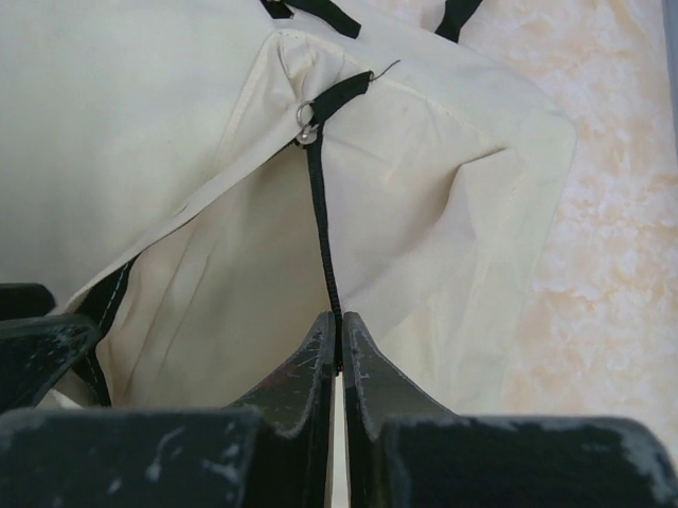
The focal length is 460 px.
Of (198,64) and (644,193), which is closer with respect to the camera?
(198,64)

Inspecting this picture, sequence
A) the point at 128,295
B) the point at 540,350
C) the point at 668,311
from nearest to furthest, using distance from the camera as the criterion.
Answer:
the point at 128,295 → the point at 540,350 → the point at 668,311

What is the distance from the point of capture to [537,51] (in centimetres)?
41.2

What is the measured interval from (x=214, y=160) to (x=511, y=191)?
0.17 metres

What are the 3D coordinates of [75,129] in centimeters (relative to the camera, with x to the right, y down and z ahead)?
(-13.5, -6.4, 23.8)

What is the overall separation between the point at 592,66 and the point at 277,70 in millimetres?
343

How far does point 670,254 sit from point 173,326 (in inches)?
17.40

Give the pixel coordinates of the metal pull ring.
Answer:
[306,119]

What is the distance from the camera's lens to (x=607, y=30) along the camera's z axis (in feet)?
1.44

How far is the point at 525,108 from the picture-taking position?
281 millimetres

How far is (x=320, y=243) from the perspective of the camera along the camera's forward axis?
0.26m

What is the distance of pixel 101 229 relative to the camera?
23.8 cm

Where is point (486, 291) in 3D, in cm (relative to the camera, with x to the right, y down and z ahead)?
(8.6, 2.2, 26.2)

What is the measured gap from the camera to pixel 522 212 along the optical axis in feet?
0.89

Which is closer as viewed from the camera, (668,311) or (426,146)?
(426,146)

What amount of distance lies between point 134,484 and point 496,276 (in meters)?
0.26

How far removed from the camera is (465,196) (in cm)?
25.8

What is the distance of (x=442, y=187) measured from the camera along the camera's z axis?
26.3 cm
